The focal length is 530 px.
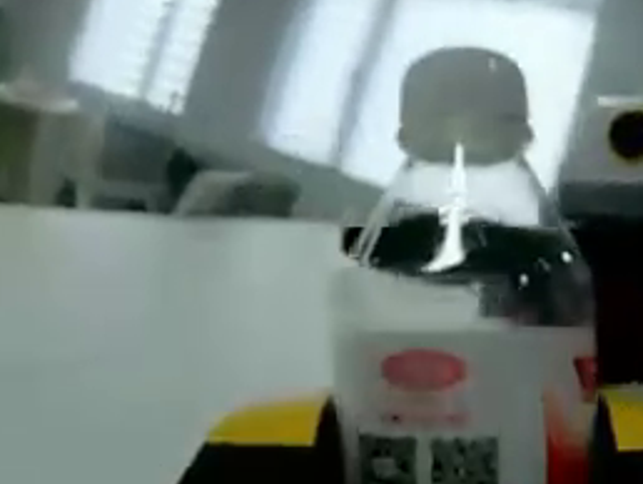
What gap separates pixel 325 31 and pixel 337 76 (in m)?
0.29

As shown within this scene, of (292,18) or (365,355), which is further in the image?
(292,18)

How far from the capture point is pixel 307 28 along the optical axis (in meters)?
2.91

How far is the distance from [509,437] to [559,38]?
8.576 ft

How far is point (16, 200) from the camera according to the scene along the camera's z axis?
9.659 feet

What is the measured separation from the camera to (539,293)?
0.09 meters

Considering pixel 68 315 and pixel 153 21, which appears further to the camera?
pixel 153 21

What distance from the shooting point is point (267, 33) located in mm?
3042

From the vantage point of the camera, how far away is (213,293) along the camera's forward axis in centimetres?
99.0

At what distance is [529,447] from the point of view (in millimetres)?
81

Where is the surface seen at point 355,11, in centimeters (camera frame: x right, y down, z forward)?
(14.8, -127.6, 276.1)

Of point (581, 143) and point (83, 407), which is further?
point (83, 407)

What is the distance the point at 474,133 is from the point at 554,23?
8.513ft

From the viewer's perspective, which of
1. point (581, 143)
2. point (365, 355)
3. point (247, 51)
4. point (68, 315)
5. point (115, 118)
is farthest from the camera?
point (247, 51)

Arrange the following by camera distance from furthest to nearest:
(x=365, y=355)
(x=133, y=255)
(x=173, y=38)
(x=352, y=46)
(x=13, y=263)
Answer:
(x=173, y=38), (x=352, y=46), (x=133, y=255), (x=13, y=263), (x=365, y=355)

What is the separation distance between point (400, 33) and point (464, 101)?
2.76m

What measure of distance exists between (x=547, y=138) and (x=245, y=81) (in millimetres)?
1814

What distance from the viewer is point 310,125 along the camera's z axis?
2.90m

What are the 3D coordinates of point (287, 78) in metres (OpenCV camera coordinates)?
(-0.218, -0.928, 2.969)

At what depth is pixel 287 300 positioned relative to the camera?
3.545ft

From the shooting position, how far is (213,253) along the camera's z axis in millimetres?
1261

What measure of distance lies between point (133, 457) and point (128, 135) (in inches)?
90.75

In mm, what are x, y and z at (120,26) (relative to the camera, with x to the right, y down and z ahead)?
(-1666, -1587, 3726)
